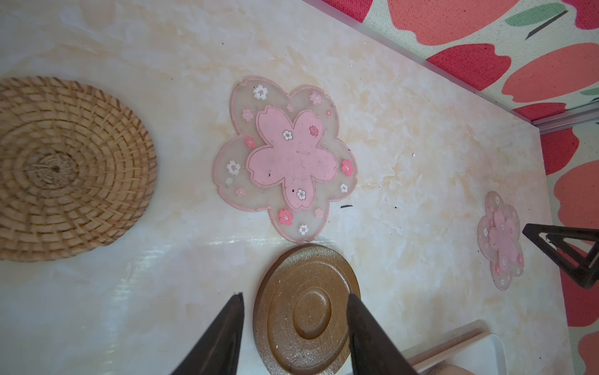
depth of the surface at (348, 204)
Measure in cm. Around 23.4cm.
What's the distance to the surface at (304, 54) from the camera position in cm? Close to 23.3cm.
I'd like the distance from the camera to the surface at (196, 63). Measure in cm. Maybe 18.1cm.
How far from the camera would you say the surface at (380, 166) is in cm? The depth is 26.3cm.
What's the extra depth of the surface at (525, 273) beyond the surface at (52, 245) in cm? by 27.2cm
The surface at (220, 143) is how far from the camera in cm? 18.2cm.
